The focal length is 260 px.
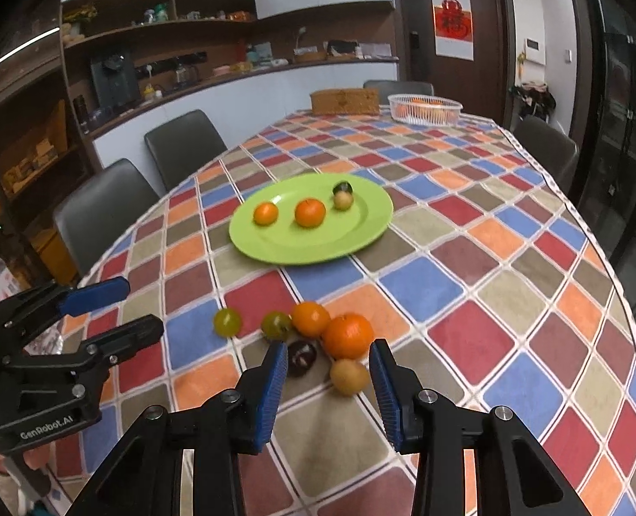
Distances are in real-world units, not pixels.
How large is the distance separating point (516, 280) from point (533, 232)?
125mm

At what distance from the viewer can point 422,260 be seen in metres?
0.278

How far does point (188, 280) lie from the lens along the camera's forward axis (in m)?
0.305

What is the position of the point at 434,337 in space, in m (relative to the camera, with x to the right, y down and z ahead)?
(0.101, 0.068, 0.207)

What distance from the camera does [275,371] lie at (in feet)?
0.304

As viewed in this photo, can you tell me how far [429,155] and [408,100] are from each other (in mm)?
508

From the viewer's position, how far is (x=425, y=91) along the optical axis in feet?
3.371

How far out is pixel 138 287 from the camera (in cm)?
31.1

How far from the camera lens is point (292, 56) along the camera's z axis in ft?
5.773

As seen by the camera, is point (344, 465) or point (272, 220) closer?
point (344, 465)

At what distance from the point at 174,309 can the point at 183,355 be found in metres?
0.070

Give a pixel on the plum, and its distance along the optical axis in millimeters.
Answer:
(301,357), 191 millimeters

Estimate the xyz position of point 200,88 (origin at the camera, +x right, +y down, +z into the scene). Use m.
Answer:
(-0.611, -0.881, 1.065)

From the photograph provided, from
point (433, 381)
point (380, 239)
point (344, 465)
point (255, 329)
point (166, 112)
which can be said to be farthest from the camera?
point (166, 112)

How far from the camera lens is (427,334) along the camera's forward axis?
8.26 inches

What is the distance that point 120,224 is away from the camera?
69.3cm

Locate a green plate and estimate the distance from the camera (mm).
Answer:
[367,233], 296 mm

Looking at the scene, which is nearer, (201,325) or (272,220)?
(201,325)

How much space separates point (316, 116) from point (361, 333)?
95.3 centimetres
